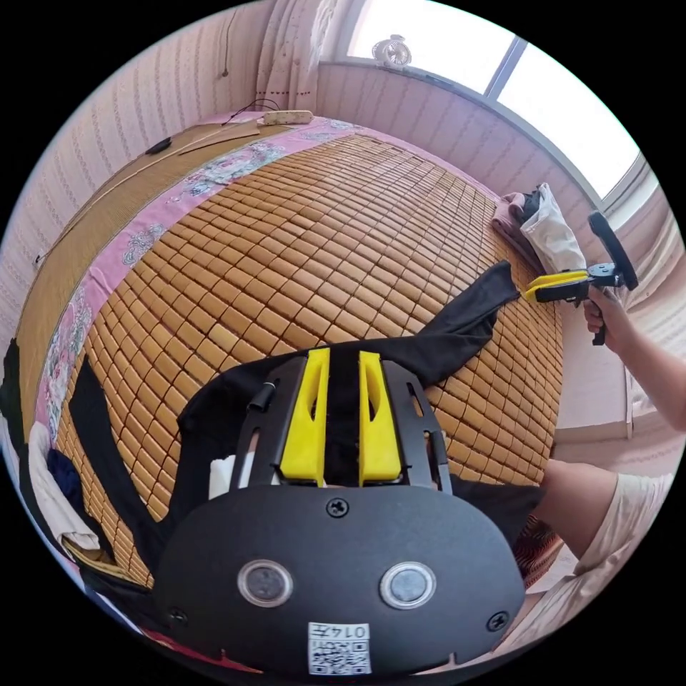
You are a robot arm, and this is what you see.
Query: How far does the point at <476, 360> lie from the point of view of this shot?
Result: 27.1 centimetres
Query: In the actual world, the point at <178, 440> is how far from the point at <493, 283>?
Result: 57.3 centimetres
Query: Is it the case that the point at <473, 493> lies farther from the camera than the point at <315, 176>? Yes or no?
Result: no
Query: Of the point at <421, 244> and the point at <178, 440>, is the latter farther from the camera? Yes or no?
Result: no
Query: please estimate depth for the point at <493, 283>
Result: 32.6 centimetres
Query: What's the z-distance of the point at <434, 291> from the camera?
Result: 29.7 centimetres
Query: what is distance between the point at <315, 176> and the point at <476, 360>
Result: 49.3 centimetres
